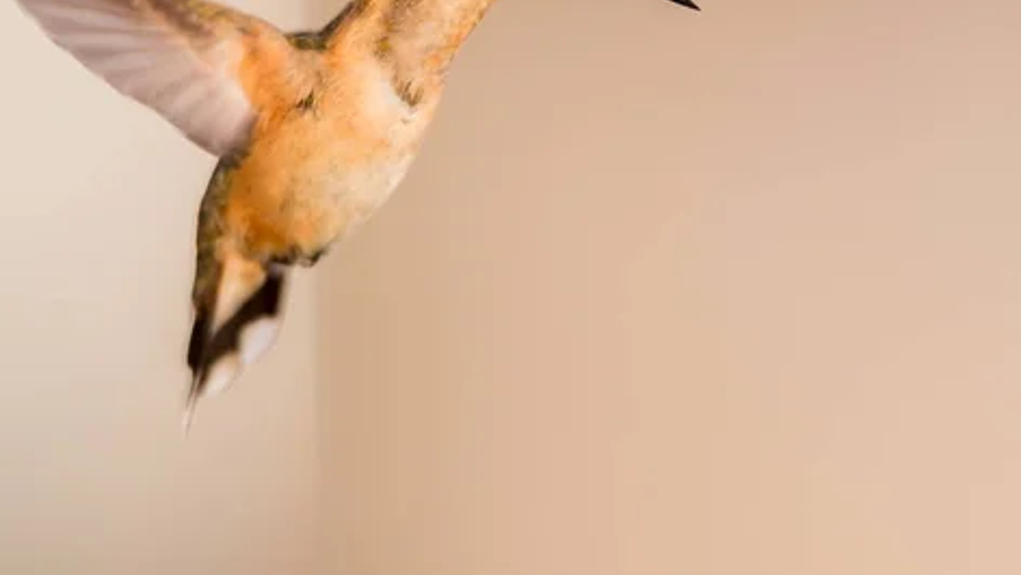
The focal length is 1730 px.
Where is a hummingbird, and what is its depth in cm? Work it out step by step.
Pixel: (273, 91)
Edge pixels: (52, 39), (695, 7)
Apparent span = √((695 − 52)² + (39 − 7)²) = 644 px
Real span ≈ 6.5 cm
Distance = focal length × real span ÷ apparent span = 1730 × 6.5 ÷ 644 = 17.5 cm
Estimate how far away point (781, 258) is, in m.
0.174
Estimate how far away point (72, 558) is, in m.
0.198
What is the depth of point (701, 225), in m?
0.178
